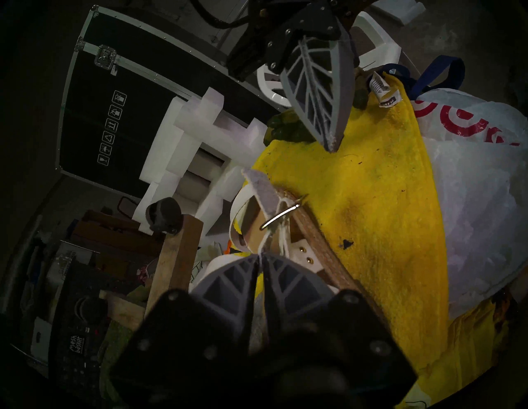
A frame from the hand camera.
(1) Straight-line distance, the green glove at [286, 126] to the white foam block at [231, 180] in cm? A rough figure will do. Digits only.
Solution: 73
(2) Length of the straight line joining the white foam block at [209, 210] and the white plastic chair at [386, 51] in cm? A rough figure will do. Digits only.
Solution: 117
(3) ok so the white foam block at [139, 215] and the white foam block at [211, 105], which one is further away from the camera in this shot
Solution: white foam block at [139, 215]
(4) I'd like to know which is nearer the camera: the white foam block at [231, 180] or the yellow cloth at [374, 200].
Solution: yellow cloth
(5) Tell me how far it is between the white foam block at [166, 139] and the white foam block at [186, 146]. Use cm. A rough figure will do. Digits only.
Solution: 24
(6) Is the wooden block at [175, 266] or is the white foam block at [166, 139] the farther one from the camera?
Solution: white foam block
